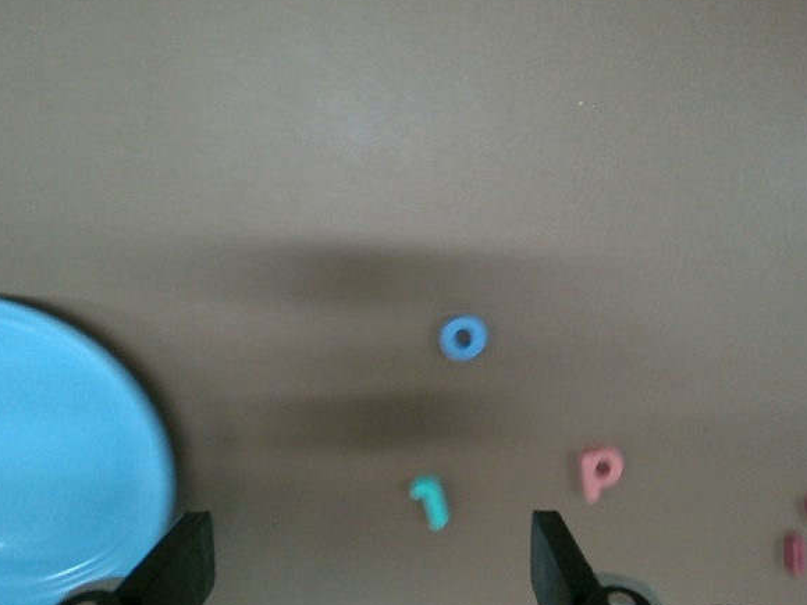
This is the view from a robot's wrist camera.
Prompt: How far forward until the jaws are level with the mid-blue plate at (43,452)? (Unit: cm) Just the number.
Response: 13.2

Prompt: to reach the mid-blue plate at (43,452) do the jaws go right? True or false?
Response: false

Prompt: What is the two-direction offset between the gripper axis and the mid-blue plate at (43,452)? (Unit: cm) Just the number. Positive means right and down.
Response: (-19.3, 2.4)

